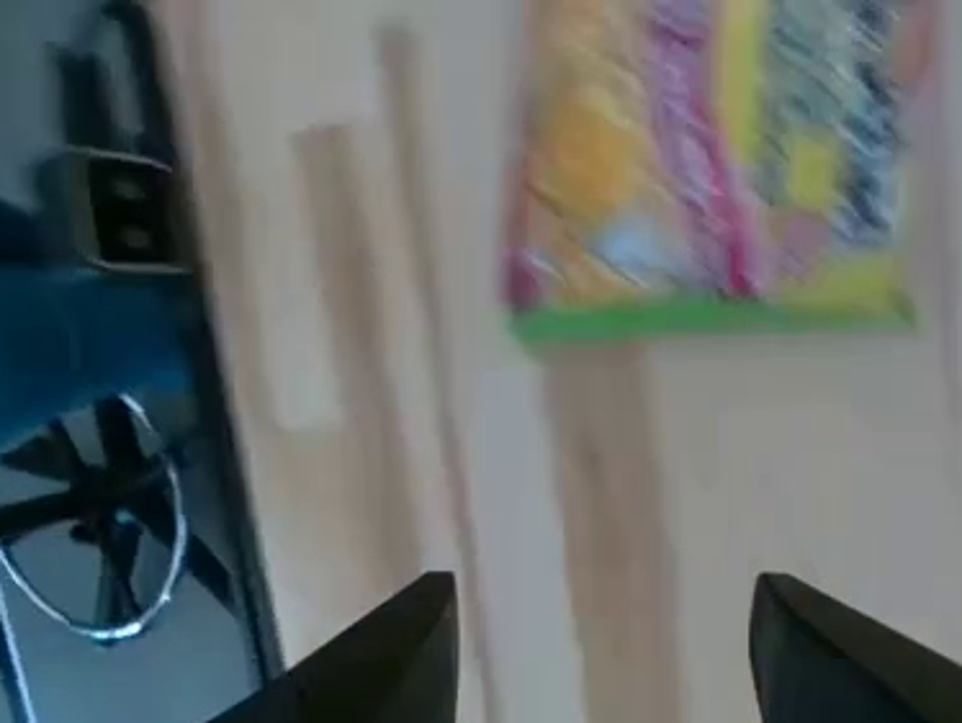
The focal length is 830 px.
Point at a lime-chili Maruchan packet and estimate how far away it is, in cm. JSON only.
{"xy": [713, 171], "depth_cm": 22.1}
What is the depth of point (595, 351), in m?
0.286
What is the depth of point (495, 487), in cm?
31.2
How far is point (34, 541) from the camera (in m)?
1.518
